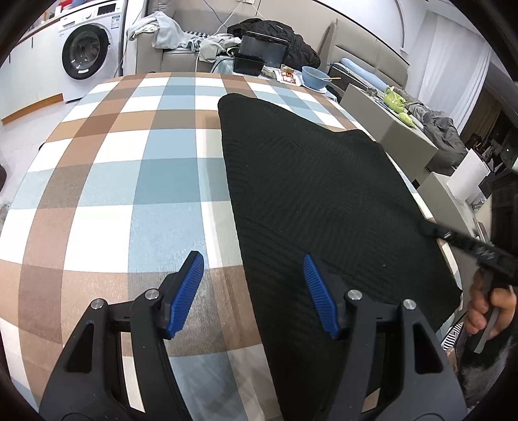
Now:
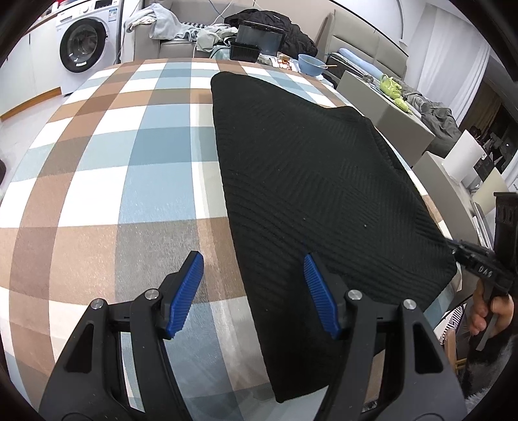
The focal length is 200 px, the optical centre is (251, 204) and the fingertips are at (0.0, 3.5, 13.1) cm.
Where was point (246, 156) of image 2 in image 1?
[260, 202]
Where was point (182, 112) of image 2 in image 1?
[187, 139]
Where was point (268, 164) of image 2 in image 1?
[283, 211]
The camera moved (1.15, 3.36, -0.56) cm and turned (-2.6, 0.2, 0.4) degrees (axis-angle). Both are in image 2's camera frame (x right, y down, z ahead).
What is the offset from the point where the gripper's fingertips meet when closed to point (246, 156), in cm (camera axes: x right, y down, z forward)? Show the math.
Same point in image 1: (260, 202)
Lens distortion: small
With the camera's turn undone = (260, 202) rotated by (2.6, -0.2, -0.4) degrees = (259, 193)
Shift in y = 193 − 156 = 37 px
Pixels from centre = 193 − 204 = -11 px
Depth = (focal length × move down − pixels from centre × move ahead) ÷ shift = (200 × 3.36 − (-11) × (-0.56)) ÷ 37 = (672 − 6.16) ÷ 37 = 665.84 ÷ 37 = 18.0 cm
Right of the camera = (x − centre x) × depth ÷ focal length = (246 − 251) × 18.0 ÷ 200 = -0.5 cm
Down from the camera = (y − centre y) × depth ÷ focal length = (156 − 204) × 18.0 ÷ 200 = -4.3 cm
Offset = (right, down, depth) − fingertips = (-0.5, -4.3, 18.0) − (0.0, 3.5, 13.1) = (-0.5, -7.8, 4.9) cm
Is that point where the fingertips would close? no
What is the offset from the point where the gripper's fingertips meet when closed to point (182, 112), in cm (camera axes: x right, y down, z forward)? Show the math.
Same point in image 1: (187, 139)
Lens distortion: too large to triangulate
Depth ≈ 25.6 cm
Right of the camera ≈ -10.1 cm
Down from the camera ≈ -13.4 cm
Offset = (right, down, depth) − fingertips = (-10.1, -13.4, 25.6) − (0.0, 3.5, 13.1) = (-10.1, -16.9, 12.5) cm
Is that point where the fingertips would close? no
